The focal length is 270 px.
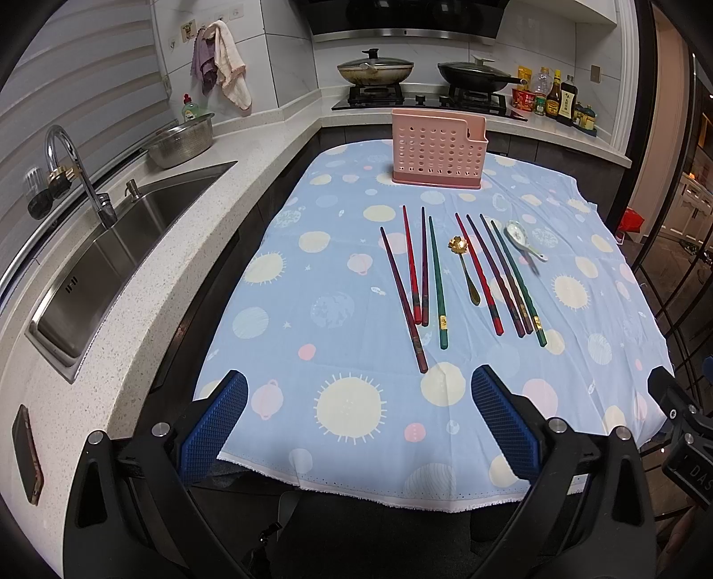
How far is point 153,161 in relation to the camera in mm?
652

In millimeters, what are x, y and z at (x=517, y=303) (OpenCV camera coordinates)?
(201, 18, 301)

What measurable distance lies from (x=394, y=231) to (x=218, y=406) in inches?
14.53

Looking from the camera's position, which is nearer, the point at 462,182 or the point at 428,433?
the point at 428,433

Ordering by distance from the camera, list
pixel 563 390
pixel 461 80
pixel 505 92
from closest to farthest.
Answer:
pixel 563 390, pixel 461 80, pixel 505 92

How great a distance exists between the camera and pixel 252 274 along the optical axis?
37.8 cm

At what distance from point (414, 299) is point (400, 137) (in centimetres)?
32.2

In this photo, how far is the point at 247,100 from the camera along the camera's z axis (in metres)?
0.745

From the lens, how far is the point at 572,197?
484 mm

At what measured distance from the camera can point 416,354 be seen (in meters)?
0.272

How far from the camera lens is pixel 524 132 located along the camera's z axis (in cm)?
71.4

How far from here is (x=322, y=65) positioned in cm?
107.2

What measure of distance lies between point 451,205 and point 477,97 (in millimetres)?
868

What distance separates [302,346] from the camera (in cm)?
29.1

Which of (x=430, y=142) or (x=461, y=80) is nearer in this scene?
(x=430, y=142)

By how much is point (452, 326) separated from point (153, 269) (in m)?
0.401

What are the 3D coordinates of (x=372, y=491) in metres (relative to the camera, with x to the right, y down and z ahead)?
(0.013, 0.174, 0.188)
